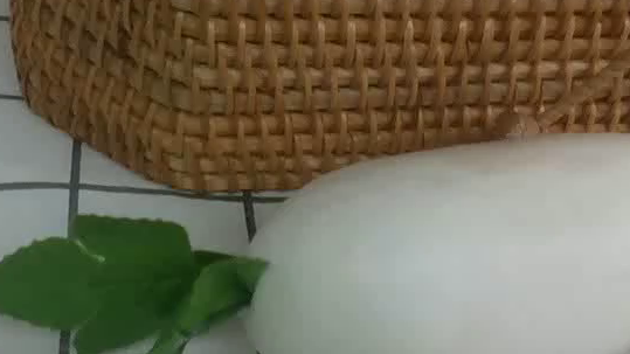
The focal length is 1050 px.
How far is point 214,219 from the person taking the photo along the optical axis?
281 millimetres

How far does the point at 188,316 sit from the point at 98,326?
28 mm

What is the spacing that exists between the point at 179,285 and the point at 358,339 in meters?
0.046

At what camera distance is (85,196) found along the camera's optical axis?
10.97 inches

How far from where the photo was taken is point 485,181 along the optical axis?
23.4cm

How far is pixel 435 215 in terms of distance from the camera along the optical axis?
22.6 cm

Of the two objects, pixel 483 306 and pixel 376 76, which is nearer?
pixel 483 306

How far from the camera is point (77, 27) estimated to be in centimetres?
26.7

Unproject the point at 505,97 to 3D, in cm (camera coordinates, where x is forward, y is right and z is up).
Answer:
(28.6, 5.0, 2.1)

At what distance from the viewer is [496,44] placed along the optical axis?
0.895 ft

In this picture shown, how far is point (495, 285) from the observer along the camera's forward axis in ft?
0.734

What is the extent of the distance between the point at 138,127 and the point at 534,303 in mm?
110

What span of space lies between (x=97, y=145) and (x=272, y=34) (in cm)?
6.5

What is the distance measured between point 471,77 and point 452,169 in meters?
0.048

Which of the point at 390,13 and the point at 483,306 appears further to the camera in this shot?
the point at 390,13

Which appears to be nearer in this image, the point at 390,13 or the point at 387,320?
the point at 387,320

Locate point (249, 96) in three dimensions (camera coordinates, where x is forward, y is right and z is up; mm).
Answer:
(266, -16, 20)

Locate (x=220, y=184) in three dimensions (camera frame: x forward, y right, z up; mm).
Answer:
(284, -26, -2)

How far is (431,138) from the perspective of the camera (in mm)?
290

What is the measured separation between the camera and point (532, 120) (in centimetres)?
29.5

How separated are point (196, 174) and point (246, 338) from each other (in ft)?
0.168
